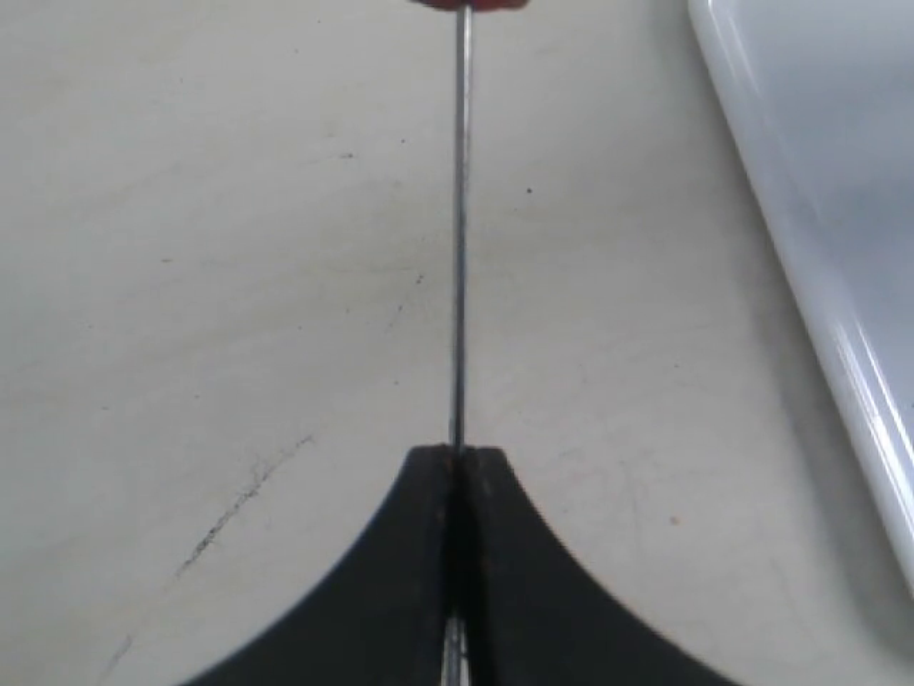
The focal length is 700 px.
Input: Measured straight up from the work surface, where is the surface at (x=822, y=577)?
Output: around 0.0 cm
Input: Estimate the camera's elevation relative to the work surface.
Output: around 24.3 cm
